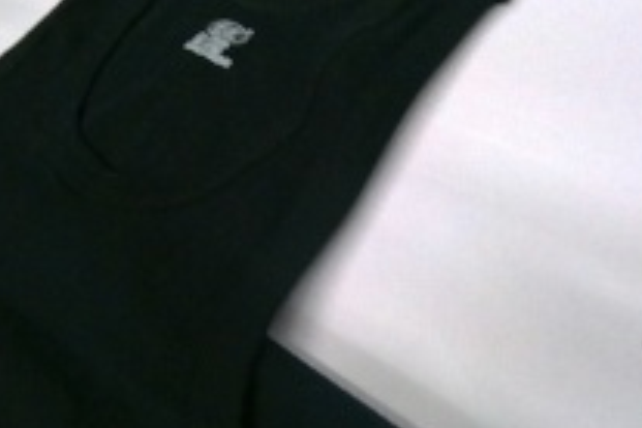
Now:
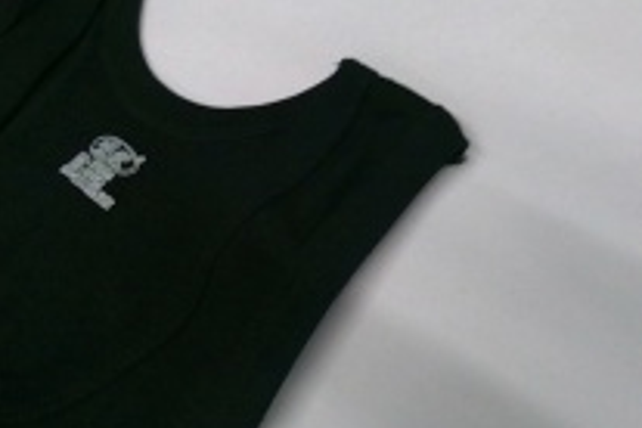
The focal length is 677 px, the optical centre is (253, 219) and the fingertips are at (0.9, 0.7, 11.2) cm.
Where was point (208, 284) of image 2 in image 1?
[314, 102]
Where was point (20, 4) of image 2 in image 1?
out of view
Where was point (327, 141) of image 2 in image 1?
out of view
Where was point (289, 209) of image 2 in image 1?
[374, 44]
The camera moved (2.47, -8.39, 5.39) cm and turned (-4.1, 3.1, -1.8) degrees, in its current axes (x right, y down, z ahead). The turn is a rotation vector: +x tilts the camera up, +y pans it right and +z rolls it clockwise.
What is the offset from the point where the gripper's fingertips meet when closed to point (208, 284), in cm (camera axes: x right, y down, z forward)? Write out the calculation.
Same point in image 1: (314, 102)
Lens distortion: small
With the camera's turn undone = (314, 102) rotated by (4.1, -3.1, 1.8) degrees = (282, 53)
Shift in y = 53 - 284 = -231 px
Pixels from centre = 53 - 219 = -166 px
Depth = (focal length × move down - pixels from centre × move ahead) / shift = (677 × (-8.39) - (-166) × 5.39) / (-231) = (-5680.03 - (-894.74)) / (-231) = -4785.29 / (-231) = 20.7 cm
Right of the camera = (x - centre x) × depth / focal length = (208 - 253) × 20.7 / 677 = -1.4 cm
Down from the camera = (y - centre y) × depth / focal length = (284 - 219) × 20.7 / 677 = 2.0 cm
Offset = (right, down, depth) - fingertips = (-1.4, 2.0, 20.7) - (0.9, 0.7, 11.2) = (-2.3, 1.3, 9.5) cm
Is that point where the fingertips would close? no
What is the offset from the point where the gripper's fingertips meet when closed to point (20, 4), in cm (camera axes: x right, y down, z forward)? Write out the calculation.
Same point in image 1: out of view, so can't triangulate
Depth by eye ≈ 29.0 cm
Right of the camera = (x - centre x) × depth / focal length = (20 - 253) × 29.0 / 677 = -10.0 cm
Down from the camera = (y - centre y) × depth / focal length = (4 - 219) × 29.0 / 677 = -9.2 cm
Offset = (right, down, depth) - fingertips = (-10.0, -9.2, 29.0) - (0.9, 0.7, 11.2) = (-10.9, -9.9, 17.8) cm
Is that point where the fingertips would close? no
